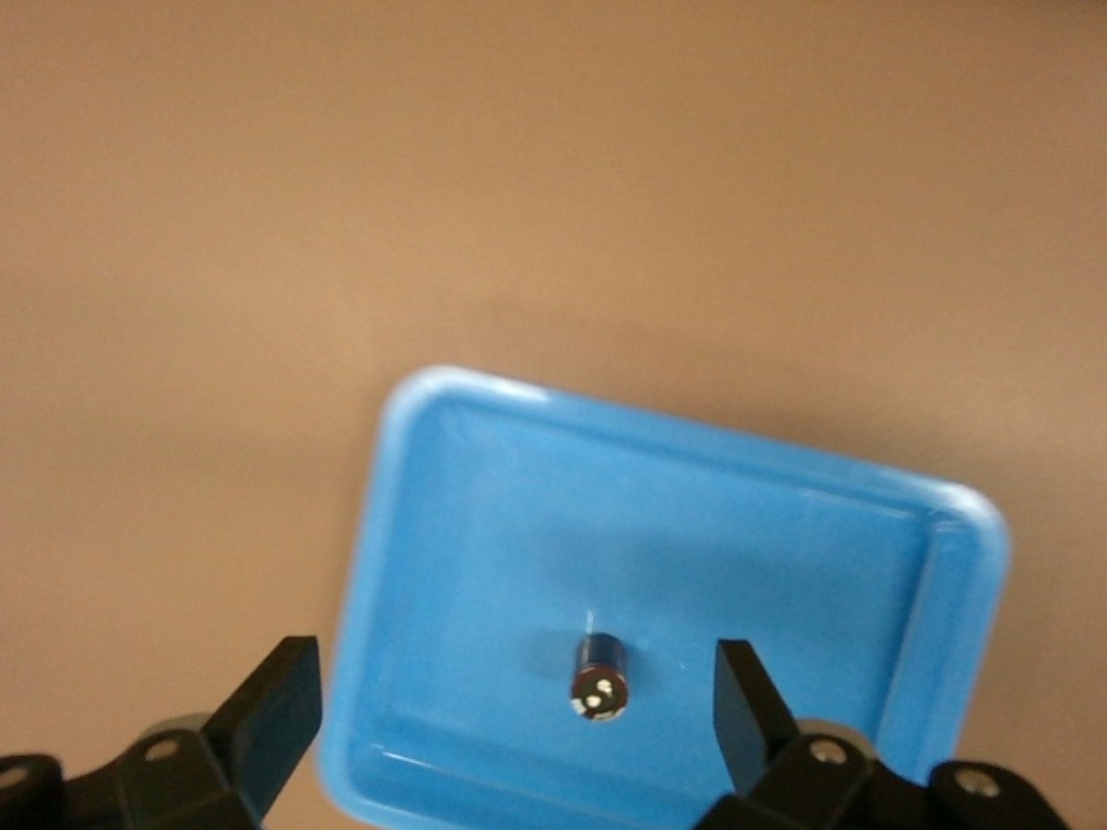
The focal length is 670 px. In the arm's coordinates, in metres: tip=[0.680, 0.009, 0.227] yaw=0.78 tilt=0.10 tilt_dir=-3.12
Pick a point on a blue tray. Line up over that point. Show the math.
Blue tray: at (540, 517)
Spot straight below the gripper: (569, 525)
Gap right in the picture ≈ -0.016 m
Gap up in the picture ≈ 0.004 m
Picture right, in the arm's axes = (cos(yaw), sin(yaw)) = (cos(0.78), sin(0.78)) = (0.711, 0.703)
Picture up, in the arm's axes = (-sin(yaw), cos(yaw)) = (-0.703, 0.711)
Move = gap right · picture right + gap up · picture up = -0.016 · (0.711, 0.703) + 0.004 · (-0.703, 0.711) = (-0.014, -0.008) m
New position = tip + move = (0.680, 0.009) + (-0.014, -0.008) = (0.666, 0.001) m
Distance to move = √((-0.014)² + (-0.008)²) = 0.016 m
Lined up to begin with (within 0.02 m)? 0.016 < 0.02, so yes
